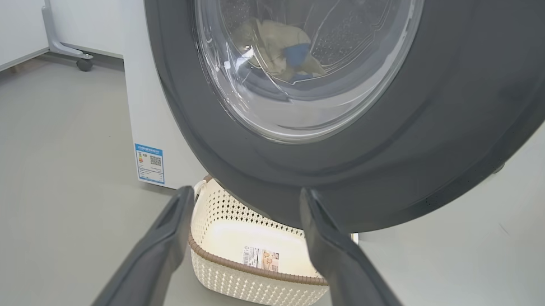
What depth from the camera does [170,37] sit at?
1.346 feet

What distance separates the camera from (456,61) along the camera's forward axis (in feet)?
0.671

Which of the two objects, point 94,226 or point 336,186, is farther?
point 94,226

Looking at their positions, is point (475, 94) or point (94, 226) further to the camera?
point (94, 226)

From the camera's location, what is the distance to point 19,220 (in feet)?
1.721

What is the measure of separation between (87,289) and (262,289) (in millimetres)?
322

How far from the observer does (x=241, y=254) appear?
1.867 ft

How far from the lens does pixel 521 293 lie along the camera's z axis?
0.661 m

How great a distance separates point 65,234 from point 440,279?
32.86 inches

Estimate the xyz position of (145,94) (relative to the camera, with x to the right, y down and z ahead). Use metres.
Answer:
(-0.243, -0.112, 0.503)

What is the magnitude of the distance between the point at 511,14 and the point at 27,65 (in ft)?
5.071

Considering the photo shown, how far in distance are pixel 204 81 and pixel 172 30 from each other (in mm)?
91

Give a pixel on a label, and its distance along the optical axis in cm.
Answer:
[261, 255], 57.8 cm

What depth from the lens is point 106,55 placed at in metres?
1.125

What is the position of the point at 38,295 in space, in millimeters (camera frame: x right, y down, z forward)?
(-410, 253, 425)

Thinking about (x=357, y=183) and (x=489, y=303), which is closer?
(x=357, y=183)

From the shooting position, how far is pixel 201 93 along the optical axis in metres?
0.430

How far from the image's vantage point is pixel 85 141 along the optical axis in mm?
770
